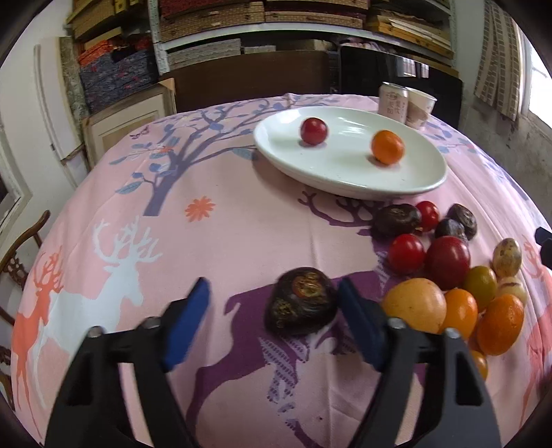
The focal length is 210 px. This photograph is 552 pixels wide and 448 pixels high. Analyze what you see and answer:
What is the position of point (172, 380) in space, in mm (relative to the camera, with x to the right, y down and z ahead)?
(-64, 98, 98)

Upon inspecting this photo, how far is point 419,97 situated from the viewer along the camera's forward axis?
29.6cm

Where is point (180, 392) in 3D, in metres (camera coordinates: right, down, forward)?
(-0.057, 0.103, 0.092)

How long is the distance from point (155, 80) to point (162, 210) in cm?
118.3

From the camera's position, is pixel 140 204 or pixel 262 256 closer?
pixel 262 256

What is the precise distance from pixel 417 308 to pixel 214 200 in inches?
7.85

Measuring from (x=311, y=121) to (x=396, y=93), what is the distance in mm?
236

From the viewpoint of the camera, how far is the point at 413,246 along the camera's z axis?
0.127 m

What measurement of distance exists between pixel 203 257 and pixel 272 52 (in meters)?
1.119

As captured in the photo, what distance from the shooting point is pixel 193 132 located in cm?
35.2

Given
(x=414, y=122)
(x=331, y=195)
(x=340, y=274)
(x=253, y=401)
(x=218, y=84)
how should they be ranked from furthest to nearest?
(x=218, y=84), (x=414, y=122), (x=331, y=195), (x=340, y=274), (x=253, y=401)

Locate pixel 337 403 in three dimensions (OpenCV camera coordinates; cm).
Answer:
(3.7, 10.2, 8.6)

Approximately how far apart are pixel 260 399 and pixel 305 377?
0.030 meters

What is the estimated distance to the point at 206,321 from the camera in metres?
0.129

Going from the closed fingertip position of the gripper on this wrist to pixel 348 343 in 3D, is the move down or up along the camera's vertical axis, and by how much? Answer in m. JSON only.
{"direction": "down", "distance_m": 0.038}

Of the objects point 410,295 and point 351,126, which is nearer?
point 410,295

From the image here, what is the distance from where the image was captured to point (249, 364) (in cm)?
10.8

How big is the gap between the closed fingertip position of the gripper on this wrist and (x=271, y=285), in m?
0.016

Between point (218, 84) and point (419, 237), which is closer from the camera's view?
point (419, 237)

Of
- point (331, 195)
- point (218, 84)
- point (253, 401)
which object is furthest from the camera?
point (218, 84)

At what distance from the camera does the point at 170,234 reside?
7.31 inches

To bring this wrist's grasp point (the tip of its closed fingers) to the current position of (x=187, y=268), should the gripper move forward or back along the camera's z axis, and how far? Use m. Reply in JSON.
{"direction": "forward", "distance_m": 0.028}

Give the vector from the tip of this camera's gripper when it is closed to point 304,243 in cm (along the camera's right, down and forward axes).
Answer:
(2.5, -2.2, 3.9)

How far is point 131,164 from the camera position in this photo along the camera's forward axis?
30.3cm

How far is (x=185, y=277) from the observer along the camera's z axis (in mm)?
153

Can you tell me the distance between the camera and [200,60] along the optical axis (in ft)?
2.697

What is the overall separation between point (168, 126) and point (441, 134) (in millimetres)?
619
